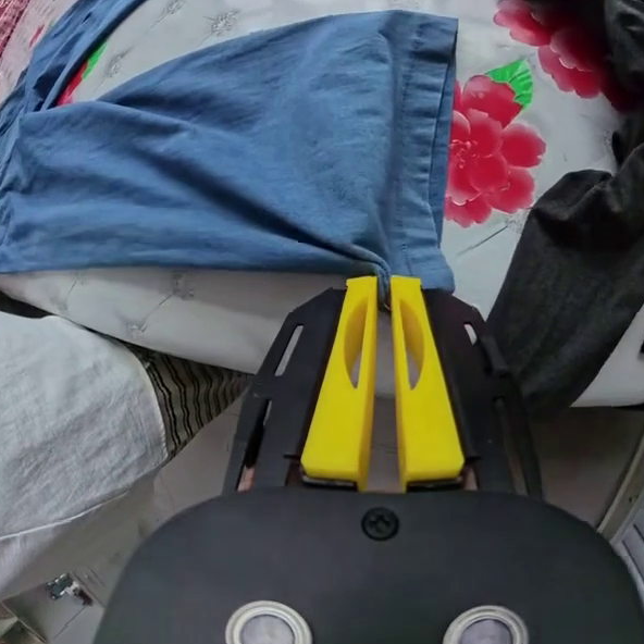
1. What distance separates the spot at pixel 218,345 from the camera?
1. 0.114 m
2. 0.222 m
2. 0.222 m
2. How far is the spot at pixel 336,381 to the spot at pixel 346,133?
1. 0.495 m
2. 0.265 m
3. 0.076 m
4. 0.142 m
4. 0.142 m
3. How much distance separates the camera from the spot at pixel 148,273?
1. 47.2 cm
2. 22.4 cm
2. 22.4 cm
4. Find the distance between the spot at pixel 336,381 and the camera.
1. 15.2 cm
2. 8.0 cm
2. 8.0 cm
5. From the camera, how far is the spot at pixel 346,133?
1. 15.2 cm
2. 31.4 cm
1. 15.2 cm
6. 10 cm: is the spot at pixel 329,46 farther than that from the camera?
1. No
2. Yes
2. Yes
